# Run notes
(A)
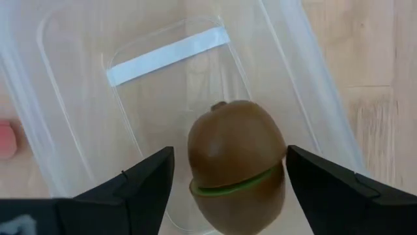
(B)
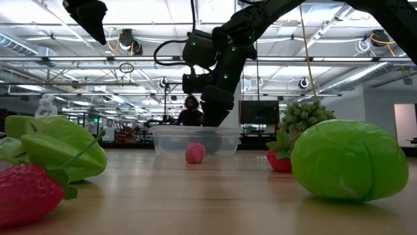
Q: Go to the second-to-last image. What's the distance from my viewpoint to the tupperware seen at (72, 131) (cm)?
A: 13.7 centimetres from the camera.
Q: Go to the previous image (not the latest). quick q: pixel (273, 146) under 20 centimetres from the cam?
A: Yes.
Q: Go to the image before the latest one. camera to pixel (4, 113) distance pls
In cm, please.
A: 13.6 centimetres or so.
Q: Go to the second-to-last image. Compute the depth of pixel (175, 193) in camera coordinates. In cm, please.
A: Maybe 13.9 centimetres.
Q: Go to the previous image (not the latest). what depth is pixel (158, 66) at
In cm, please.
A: It's roughly 13.8 centimetres from the lens.
